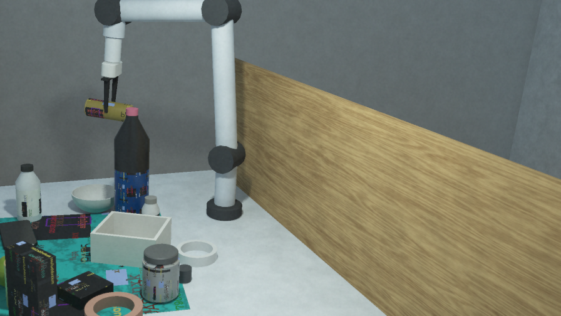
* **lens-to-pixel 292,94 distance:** 1.48 m
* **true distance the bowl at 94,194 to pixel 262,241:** 0.52 m
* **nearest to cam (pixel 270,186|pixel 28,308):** Pixel 28,308
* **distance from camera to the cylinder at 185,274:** 1.22 m
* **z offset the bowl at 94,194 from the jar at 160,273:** 0.50 m
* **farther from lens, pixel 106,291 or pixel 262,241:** Pixel 262,241
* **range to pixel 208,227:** 1.52 m
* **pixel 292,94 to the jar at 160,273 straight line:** 0.59 m
